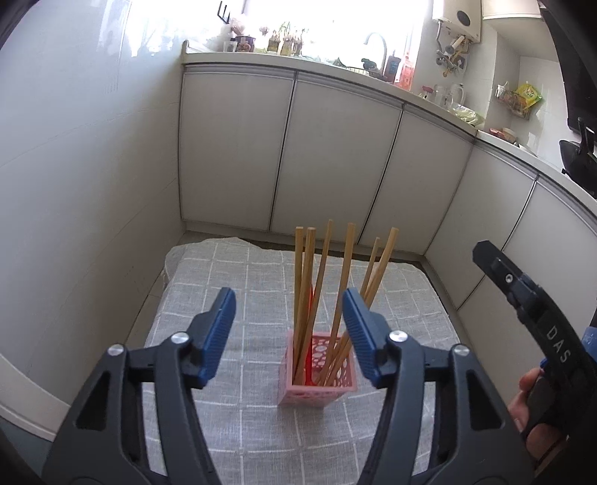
- sensor-to-white cabinet doors seen at (336, 157) distance: 782mm
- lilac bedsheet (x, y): No lilac bedsheet in this image
